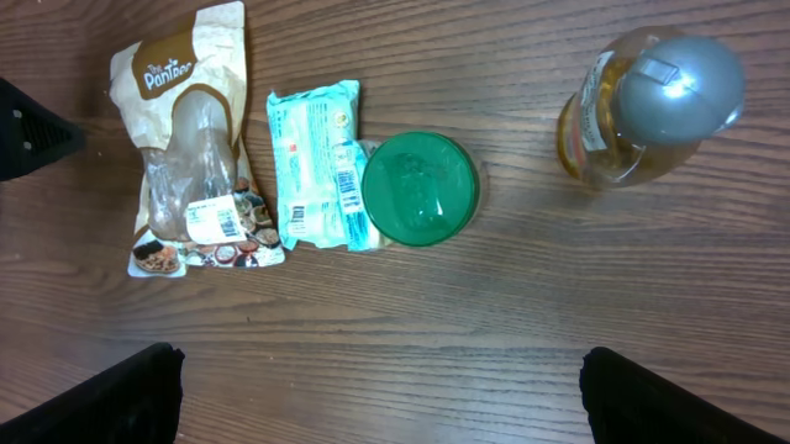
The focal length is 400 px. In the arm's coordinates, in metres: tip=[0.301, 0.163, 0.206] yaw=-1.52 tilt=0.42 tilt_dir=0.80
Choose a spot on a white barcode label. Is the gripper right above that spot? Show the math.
White barcode label: at (215, 227)
Spot straight below the gripper: (476, 234)
Error right in the image ≈ -0.210 m
Error up in the image ≈ -0.001 m
Image right, in the arm's axes = (cos(yaw), sin(yaw)) = (cos(-1.52), sin(-1.52)) = (0.051, -0.999)
Image up, in the arm's axes = (-sin(yaw), cos(yaw)) = (0.999, 0.051)
Move = error right × image right + error up × image up = -0.210 × (0.051, -0.999) + (-0.001) × (0.999, 0.051) = (-0.012, 0.210) m
Target = tip + move = (0.301, 0.163) + (-0.012, 0.210) = (0.289, 0.373) m
Distance to move = √((-0.012)² + 0.210²) = 0.210 m
Lined up (within 0.02 m)? 0.210 ≥ 0.02, so no
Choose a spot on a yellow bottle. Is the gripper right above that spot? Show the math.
Yellow bottle: at (657, 100)
Spot straight below the gripper: (476, 234)
Error right in the image ≈ 0.064 m
Error up in the image ≈ 0.067 m
Image right, in the arm's axes = (cos(yaw), sin(yaw)) = (cos(-1.52), sin(-1.52)) = (0.051, -0.999)
Image up, in the arm's axes = (-sin(yaw), cos(yaw)) = (0.999, 0.051)
Move = error right × image right + error up × image up = 0.064 × (0.051, -0.999) + 0.067 × (0.999, 0.051) = (0.070, -0.061) m
Target = tip + move = (0.301, 0.163) + (0.070, -0.061) = (0.371, 0.102) m
Distance to move = √(0.070² + (-0.061)²) = 0.093 m
Lined up (within 0.02 m)? 0.093 ≥ 0.02, so no
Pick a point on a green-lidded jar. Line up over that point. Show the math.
Green-lidded jar: at (424, 179)
Spot straight below the gripper: (476, 234)
Error right in the image ≈ -0.023 m
Error up in the image ≈ 0.042 m
Image right, in the arm's axes = (cos(yaw), sin(yaw)) = (cos(-1.52), sin(-1.52)) = (0.051, -0.999)
Image up, in the arm's axes = (-sin(yaw), cos(yaw)) = (0.999, 0.051)
Move = error right × image right + error up × image up = -0.023 × (0.051, -0.999) + 0.042 × (0.999, 0.051) = (0.041, 0.025) m
Target = tip + move = (0.301, 0.163) + (0.041, 0.025) = (0.342, 0.188) m
Distance to move = √(0.041² + 0.025²) = 0.048 m
Lined up already (within 0.02 m)? 0.048 ≥ 0.02, so no
